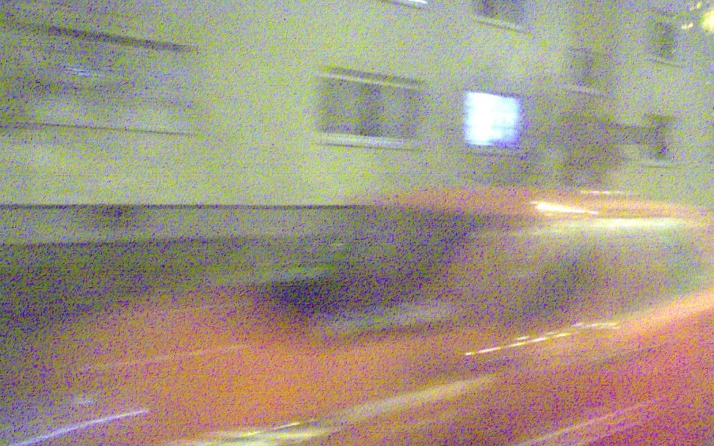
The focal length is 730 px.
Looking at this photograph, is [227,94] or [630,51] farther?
[630,51]

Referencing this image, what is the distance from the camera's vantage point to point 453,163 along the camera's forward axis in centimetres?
1530

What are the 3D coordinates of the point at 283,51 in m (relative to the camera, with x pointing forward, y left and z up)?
(12.84, 1.28, 2.91)

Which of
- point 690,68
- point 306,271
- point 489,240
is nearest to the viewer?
point 489,240

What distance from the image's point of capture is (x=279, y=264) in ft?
11.3

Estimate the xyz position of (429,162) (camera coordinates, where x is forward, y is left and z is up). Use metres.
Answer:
(14.92, -1.51, 1.19)

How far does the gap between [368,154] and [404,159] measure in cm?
92

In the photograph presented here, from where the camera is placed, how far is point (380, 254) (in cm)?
325

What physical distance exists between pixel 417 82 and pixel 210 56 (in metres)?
4.60

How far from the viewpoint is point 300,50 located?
42.7ft

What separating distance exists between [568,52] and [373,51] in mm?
8237

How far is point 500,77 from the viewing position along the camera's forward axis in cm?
1595

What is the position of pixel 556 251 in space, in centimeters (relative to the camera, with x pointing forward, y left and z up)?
(287, -80, -11)

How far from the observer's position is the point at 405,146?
14.5 metres

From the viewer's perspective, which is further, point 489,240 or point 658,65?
point 658,65

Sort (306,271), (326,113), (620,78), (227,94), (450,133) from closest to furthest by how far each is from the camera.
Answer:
(306,271)
(227,94)
(326,113)
(450,133)
(620,78)

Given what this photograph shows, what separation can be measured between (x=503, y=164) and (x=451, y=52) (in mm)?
2742

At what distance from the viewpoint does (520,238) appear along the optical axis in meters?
2.72

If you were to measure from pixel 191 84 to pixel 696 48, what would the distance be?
15.2 meters

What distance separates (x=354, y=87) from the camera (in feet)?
47.3

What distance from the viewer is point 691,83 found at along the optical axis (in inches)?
800

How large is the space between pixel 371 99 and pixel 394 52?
1012mm

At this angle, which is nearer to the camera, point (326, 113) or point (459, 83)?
point (326, 113)
